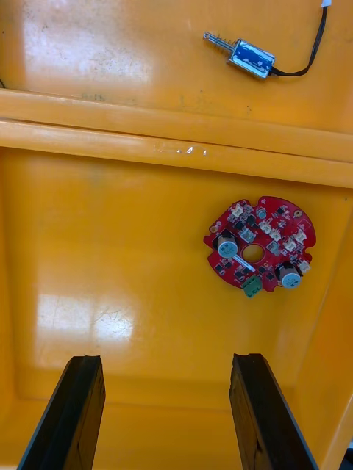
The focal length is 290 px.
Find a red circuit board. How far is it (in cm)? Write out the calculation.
Pixel: (286, 221)
Endpoints: (224, 279), (297, 207)
Apparent span = sqrt((297 - 224)^2 + (279 - 207)^2) = 103 px
Real span ≈ 8.9 cm
Distance from the camera = focal length * real span / apparent span = 290 * 8.9 / 103 = 25.1 cm
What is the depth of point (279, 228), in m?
0.24
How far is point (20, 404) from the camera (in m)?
0.30
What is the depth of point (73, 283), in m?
0.27
